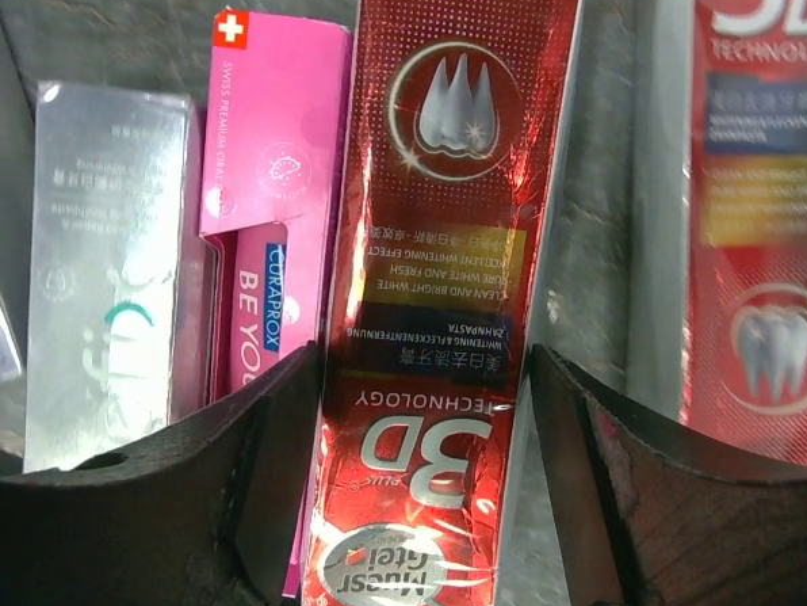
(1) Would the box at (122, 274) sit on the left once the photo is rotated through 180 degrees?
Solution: no
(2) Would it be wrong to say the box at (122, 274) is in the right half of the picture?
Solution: yes
